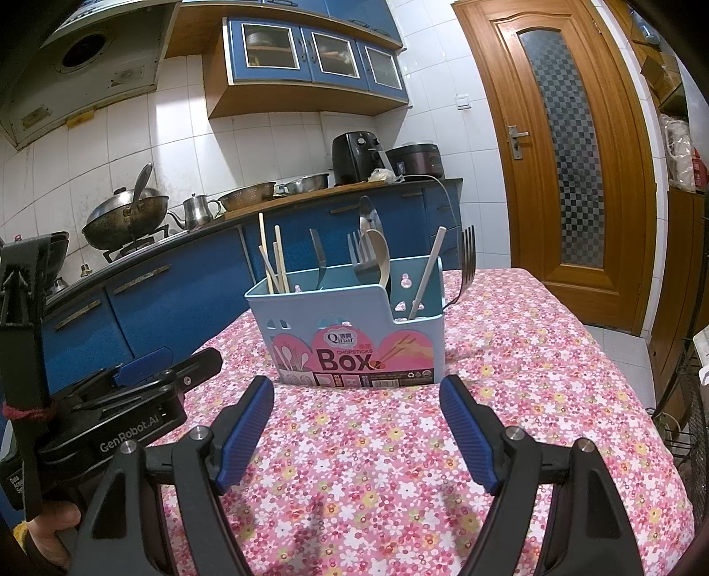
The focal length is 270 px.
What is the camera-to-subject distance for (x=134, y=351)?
1.595 ft

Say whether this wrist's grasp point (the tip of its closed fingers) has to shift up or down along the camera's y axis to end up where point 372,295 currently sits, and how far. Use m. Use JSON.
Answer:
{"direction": "up", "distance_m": 0.047}

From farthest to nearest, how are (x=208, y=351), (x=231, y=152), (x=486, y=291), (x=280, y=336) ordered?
(x=231, y=152) → (x=486, y=291) → (x=280, y=336) → (x=208, y=351)

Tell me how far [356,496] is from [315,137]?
1558mm

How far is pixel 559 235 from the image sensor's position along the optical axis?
106.2 centimetres

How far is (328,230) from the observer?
838 mm

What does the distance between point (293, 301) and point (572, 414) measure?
0.873ft

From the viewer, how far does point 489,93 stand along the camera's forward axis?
3.121ft

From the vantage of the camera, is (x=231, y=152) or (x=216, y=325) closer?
(x=216, y=325)

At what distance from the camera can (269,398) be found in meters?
0.106

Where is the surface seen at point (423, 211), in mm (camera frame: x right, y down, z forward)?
(316, -451, 1176)

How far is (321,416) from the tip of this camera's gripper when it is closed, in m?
0.126

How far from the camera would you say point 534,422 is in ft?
0.554

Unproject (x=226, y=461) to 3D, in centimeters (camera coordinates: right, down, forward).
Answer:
(-3.8, 4.5, 6.4)

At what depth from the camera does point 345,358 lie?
0.841ft

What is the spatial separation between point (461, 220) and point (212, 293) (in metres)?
1.390

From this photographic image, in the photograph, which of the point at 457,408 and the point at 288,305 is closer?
the point at 457,408

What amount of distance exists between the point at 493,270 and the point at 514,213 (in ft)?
3.254

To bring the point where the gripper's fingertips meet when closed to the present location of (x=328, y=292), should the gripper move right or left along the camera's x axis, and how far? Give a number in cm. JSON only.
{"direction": "left", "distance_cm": 2.4}

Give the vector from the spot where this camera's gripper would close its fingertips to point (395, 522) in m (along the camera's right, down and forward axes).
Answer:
(0.024, 0.097, 0.001)

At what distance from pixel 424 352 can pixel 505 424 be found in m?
0.098

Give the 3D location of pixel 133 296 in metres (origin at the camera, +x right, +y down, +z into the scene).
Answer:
(-0.513, -0.029, 0.473)

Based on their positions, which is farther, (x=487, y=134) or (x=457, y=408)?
(x=487, y=134)

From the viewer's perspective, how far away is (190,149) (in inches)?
33.90

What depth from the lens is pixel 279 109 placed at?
1054mm

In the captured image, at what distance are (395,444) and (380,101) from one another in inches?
65.24

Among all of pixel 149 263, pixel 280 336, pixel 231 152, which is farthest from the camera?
pixel 231 152
